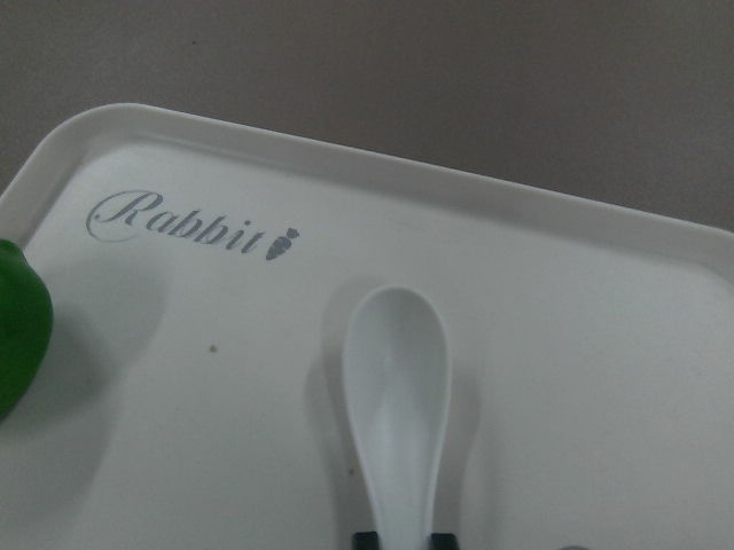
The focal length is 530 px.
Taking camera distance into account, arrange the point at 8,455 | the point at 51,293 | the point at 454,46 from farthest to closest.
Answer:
the point at 454,46, the point at 51,293, the point at 8,455

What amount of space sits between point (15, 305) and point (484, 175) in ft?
0.59

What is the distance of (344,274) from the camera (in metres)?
0.21

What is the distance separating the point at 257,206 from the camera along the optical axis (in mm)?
222

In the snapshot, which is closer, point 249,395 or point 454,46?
point 249,395

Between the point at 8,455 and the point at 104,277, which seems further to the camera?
the point at 104,277

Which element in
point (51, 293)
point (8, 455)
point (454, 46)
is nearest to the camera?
point (8, 455)

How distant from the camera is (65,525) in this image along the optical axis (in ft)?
0.55

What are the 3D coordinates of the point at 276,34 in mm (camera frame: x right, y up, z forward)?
(-47, 125, 274)

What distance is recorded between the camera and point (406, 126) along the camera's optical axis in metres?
0.24

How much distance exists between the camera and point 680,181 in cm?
22.9

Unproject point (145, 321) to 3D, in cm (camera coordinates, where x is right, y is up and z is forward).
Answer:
(-8.3, -1.6, 19.9)

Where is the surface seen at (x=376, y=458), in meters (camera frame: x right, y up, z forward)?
(0.003, -0.055, 0.161)

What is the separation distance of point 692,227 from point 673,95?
0.09 metres

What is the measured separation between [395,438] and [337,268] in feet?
0.24

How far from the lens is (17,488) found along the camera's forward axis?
0.564ft

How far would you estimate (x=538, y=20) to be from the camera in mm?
277

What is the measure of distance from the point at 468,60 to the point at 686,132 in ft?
0.35

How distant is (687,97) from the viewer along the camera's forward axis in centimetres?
25.1

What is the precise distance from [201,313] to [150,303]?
0.79 inches

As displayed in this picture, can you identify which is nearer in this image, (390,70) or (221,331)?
(221,331)

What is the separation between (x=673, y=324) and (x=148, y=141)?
229 millimetres

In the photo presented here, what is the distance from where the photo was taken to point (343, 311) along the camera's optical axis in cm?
20.1
